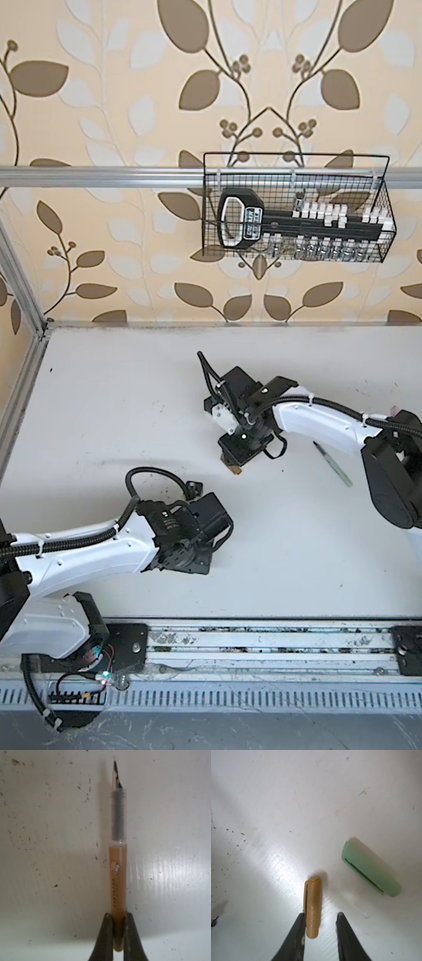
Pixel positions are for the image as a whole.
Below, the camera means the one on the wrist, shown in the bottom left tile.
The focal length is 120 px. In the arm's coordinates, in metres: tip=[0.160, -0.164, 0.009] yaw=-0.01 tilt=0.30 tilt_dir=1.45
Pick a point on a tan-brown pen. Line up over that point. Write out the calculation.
Tan-brown pen: at (118, 874)
Going straight down, the gripper lands at: (117, 921)
Error right in the image ~ 0.000 m
Error up in the image ~ 0.039 m
Image right, in the arm's axes = (cos(yaw), sin(yaw)) = (cos(-0.01), sin(-0.01)) = (1.000, -0.010)
Image up, in the arm's axes = (-sin(yaw), cos(yaw)) = (0.010, 1.000)
Move = error right * image right + error up * image up = 0.000 * (1.000, -0.010) + 0.039 * (0.010, 1.000) = (0.000, 0.039) m
Goal = tip + move = (0.160, -0.164) + (0.000, 0.039) = (0.160, -0.125) m
Length of the move = sqrt(0.000**2 + 0.039**2) = 0.039 m
Already lined up (within 0.02 m)? 0.039 >= 0.02, so no
